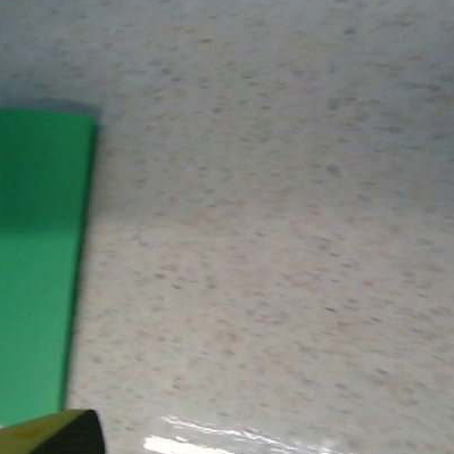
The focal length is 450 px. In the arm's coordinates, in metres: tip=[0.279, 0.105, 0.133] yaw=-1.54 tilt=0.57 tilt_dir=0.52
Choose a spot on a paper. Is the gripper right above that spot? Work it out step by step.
Paper: pixel (22, 262)
Where the gripper would land: (372, 347)
Gap right in the picture ≈ -0.215 m
Gap up in the picture ≈ 0.047 m
Picture right, in the arm's axes = (cos(yaw), sin(yaw)) = (cos(-1.54), sin(-1.54)) = (0.031, -1.000)
Picture up, in the arm's axes = (-sin(yaw), cos(yaw)) = (1.000, 0.031)
Move = gap right · picture right + gap up · picture up = -0.215 · (0.031, -1.000) + 0.047 · (1.000, 0.031) = (0.040, 0.216) m
Target = tip + move = (0.279, 0.105) + (0.040, 0.216) = (0.319, 0.321) m
Length of the move = √(0.040² + 0.216²) = 0.220 m
Lined up (within 0.02 m)? 0.220 ≥ 0.02, so no
